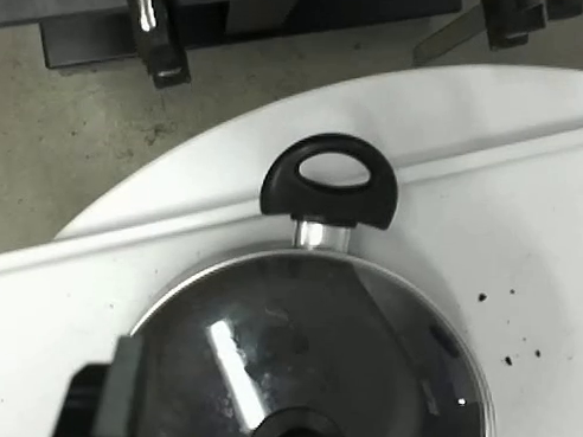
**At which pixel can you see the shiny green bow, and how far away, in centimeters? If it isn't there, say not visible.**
not visible

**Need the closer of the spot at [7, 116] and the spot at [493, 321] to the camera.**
The spot at [493, 321].

